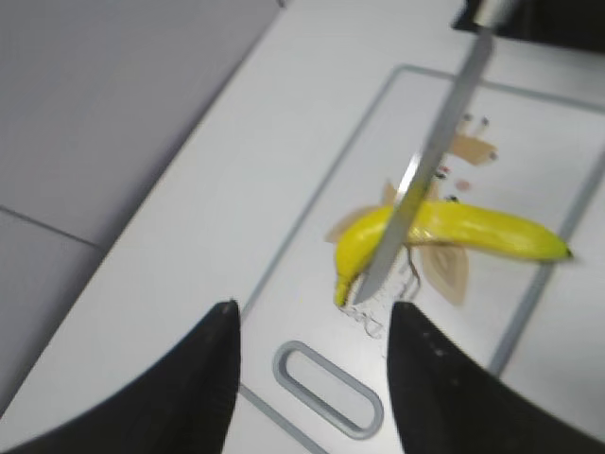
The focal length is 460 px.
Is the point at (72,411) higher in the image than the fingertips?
Nope.
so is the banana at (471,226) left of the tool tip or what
nope
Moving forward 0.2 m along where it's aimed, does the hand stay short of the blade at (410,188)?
yep
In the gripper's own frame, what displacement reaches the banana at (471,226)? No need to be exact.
The TCP reaches the banana at (471,226) after a tool-frame translation of 0.12 m right, 0.06 m down and 0.22 m forward.
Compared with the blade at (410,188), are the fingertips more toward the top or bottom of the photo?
The fingertips are nearer the bottom of the photo than the blade at (410,188).
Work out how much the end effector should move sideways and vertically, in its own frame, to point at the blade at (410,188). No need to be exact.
To line the gripper up with the blade at (410,188) in its own frame, it should move 0.09 m right and 0.04 m down.
